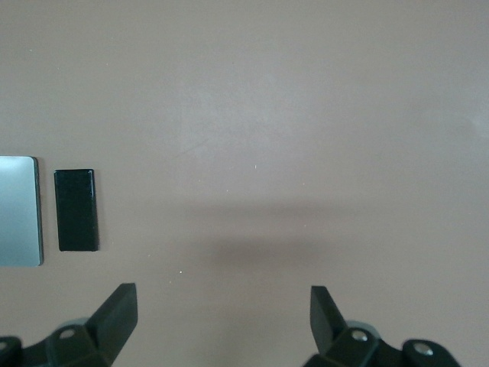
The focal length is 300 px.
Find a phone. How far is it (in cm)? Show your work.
Pixel: (73, 183)
Edges: (73, 169), (79, 250)
Apparent size = √((79 − 73)² + (250 − 169)²) = 81 px
True size ≈ 15.5 cm
Depth = focal length × true size / apparent size = 300 × 15.5 / 81 = 57.4 cm
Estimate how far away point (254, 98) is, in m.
0.540
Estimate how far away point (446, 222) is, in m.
0.562
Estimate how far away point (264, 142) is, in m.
0.548
